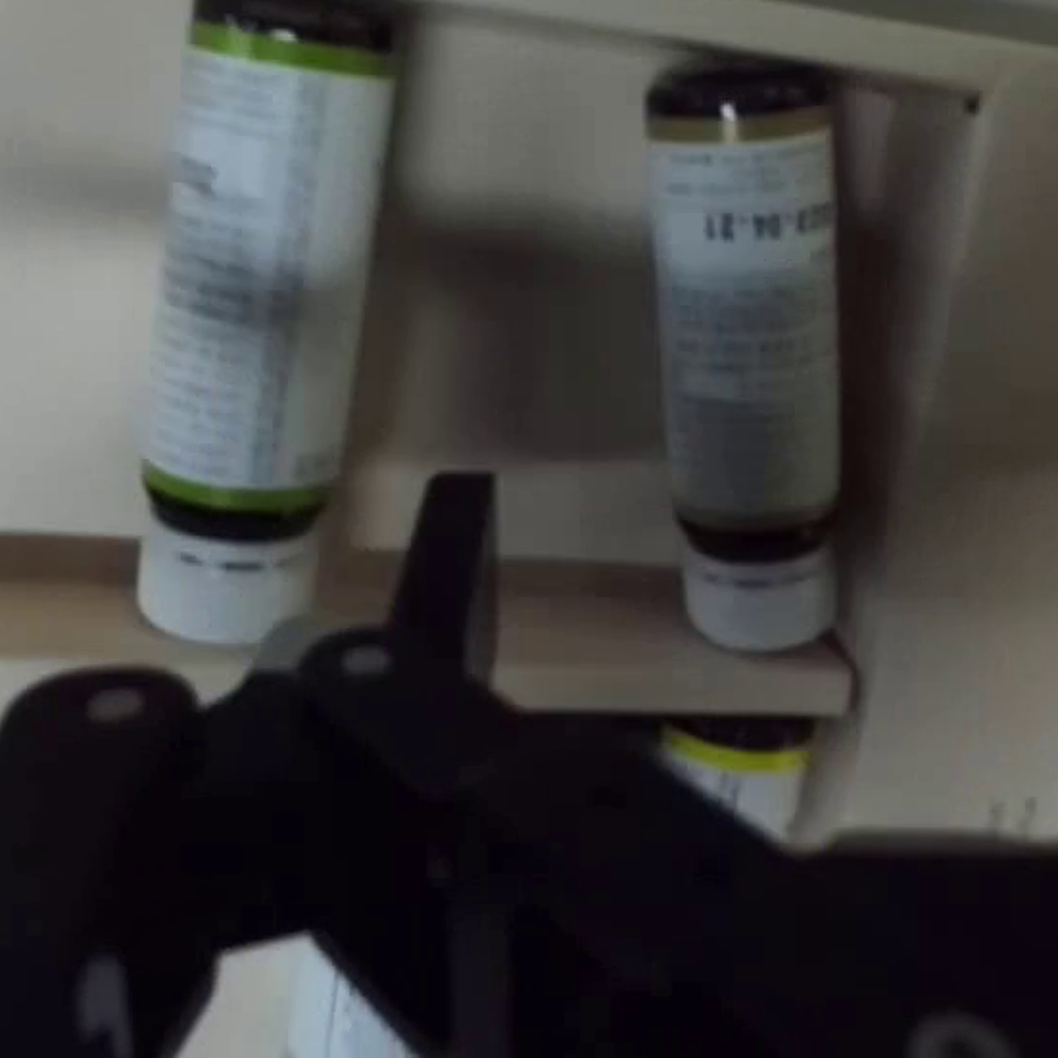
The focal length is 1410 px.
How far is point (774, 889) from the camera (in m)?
0.083
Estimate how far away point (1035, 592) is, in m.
0.204
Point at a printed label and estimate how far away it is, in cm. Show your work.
Position in the image: (281, 148)
Opposite edges: (239, 503), (290, 66)
Size in pixels = √((290 − 239)² + (503 − 66)²) = 440 px
Real size ≈ 5.3 cm
Distance = focal length × real size ÷ size in pixels = 1410 × 5.3 ÷ 440 = 17.0 cm
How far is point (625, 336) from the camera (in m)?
0.198
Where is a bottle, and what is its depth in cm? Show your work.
Position in the image: (290, 62)
Opposite edges: (160, 302), (360, 325)
Size in pixels = √((360 − 160)² + (325 − 302)²) = 201 px
Real size ≈ 2.4 cm
Distance = focal length × real size ÷ size in pixels = 1410 × 2.4 ÷ 201 = 16.8 cm
